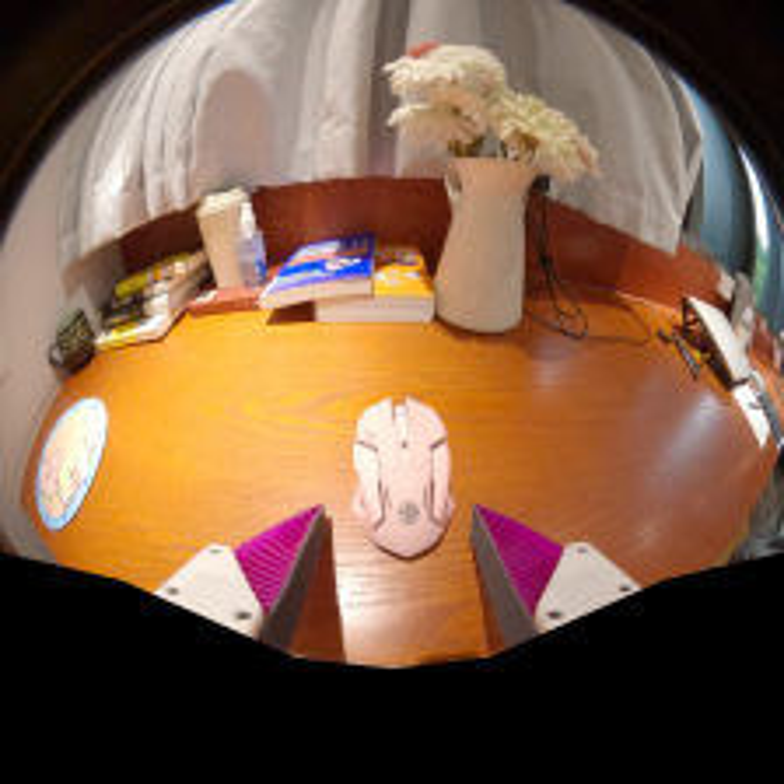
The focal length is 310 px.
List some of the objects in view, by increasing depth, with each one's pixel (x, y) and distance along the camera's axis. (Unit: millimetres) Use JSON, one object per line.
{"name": "pink computer mouse", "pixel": [400, 453], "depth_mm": 192}
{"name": "white ceramic vase", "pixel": [481, 267], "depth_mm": 326}
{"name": "white paper cup", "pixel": [218, 215], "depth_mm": 333}
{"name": "clear pump bottle", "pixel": [250, 246], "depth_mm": 365}
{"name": "blue book", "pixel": [344, 267], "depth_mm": 375}
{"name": "orange book", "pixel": [404, 285], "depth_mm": 382}
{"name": "red book", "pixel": [218, 299], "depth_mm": 401}

